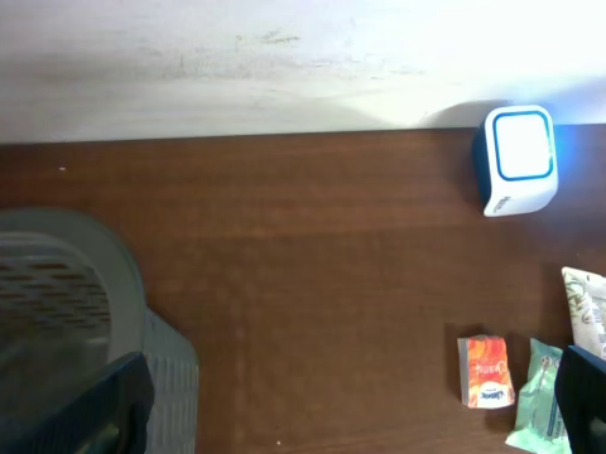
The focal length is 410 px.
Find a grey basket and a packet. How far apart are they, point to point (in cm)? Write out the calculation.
Grey basket: pixel (51, 314), depth ~ 39.1 cm
Packet: pixel (486, 385), depth ~ 45.9 cm
Gap in the image plane ~ 45.0 cm
Depth gap = 45.9 - 39.1 = 6.8 cm
Total distance = sqrt(gap in the image plane**2 + depth gap**2) = sqrt(45.0**2 + 6.8**2) = 45.5 cm
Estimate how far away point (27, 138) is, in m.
0.554
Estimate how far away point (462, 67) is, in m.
0.489
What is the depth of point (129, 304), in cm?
21.8
